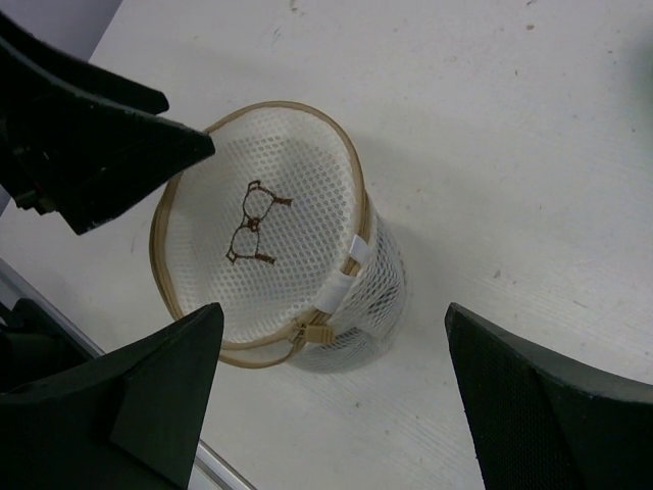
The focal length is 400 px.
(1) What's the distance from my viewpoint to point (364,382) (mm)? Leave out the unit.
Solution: 347
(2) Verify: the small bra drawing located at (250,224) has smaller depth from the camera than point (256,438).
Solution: Yes
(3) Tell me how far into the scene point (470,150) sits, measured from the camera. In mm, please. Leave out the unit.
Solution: 360
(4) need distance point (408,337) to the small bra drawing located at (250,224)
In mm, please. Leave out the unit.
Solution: 173
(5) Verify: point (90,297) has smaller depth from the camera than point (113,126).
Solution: No
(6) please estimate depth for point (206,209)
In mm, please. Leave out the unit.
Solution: 267
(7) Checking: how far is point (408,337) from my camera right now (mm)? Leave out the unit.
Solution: 342
